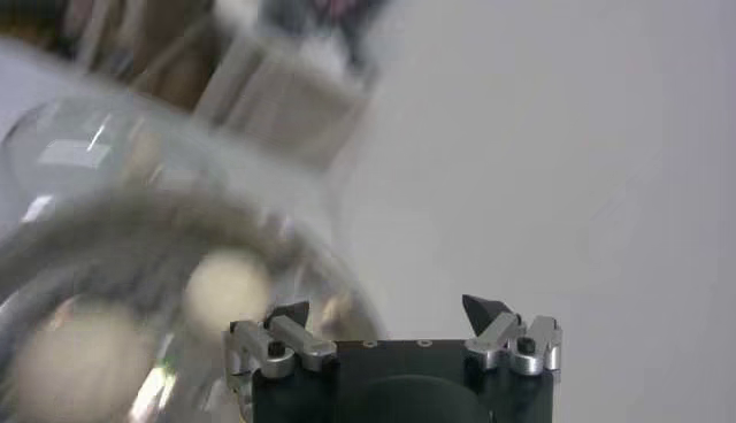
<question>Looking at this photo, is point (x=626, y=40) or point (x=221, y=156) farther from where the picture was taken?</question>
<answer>Point (x=221, y=156).</answer>
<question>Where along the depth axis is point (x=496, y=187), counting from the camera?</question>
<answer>0.564 m.</answer>
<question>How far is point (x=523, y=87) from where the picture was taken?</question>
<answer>0.577 m.</answer>
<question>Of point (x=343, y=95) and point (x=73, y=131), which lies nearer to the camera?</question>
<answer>Point (x=73, y=131).</answer>
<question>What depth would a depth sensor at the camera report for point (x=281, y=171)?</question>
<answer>0.798 m.</answer>
